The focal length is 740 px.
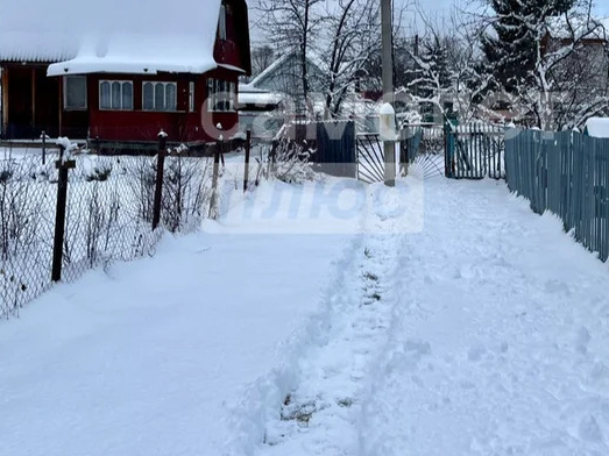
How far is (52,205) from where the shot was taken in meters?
8.22

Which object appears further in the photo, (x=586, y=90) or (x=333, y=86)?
(x=333, y=86)

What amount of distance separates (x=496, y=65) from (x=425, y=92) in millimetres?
9065

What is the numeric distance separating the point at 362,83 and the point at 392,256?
28466mm

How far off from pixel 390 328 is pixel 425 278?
1.67 m

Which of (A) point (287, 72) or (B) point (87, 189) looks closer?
(B) point (87, 189)

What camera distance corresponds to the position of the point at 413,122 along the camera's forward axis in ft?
81.3

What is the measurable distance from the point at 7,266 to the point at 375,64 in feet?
93.5

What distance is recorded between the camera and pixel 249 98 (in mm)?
50533

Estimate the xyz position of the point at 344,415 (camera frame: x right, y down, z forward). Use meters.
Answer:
(0.23, 1.03, 4.22)

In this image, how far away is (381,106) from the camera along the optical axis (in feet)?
49.6

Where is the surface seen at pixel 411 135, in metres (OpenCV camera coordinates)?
(3.02, -2.60, 20.60)

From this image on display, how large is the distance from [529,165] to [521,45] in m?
19.2

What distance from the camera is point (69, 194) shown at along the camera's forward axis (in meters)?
8.52

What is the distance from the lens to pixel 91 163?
7292 mm

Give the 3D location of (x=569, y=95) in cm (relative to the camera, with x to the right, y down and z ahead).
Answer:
(703, -349, 1897)

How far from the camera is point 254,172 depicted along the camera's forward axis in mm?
14752

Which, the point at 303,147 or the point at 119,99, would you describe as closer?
the point at 303,147

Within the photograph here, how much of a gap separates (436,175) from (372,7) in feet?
41.1

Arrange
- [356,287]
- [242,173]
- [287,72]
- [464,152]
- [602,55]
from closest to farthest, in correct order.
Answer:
[356,287]
[242,173]
[464,152]
[602,55]
[287,72]

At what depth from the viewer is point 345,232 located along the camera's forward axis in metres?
9.94

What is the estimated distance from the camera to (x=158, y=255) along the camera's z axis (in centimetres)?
809

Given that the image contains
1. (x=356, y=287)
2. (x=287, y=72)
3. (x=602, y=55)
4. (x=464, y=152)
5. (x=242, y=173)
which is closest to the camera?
(x=356, y=287)
